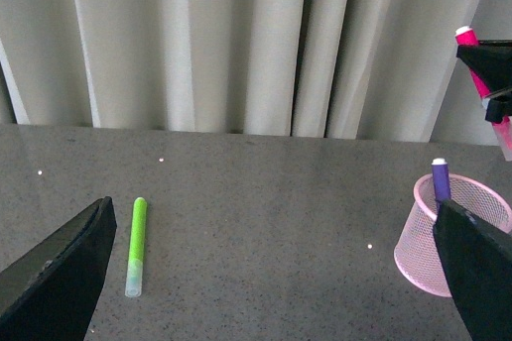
Q: right of the claw: the purple pen at pixel (439, 165)?
A: yes
Q: Along the gripper's pointing direction, would the pink pen at pixel (465, 36) lie beyond a 6.5 inches advance?
A: yes
Q: Break down the path from the hand to the lime-green marker into its three gripper-frame parts. [inches]
A: 4.6 inches to the left, 10.1 inches down and 9.5 inches forward
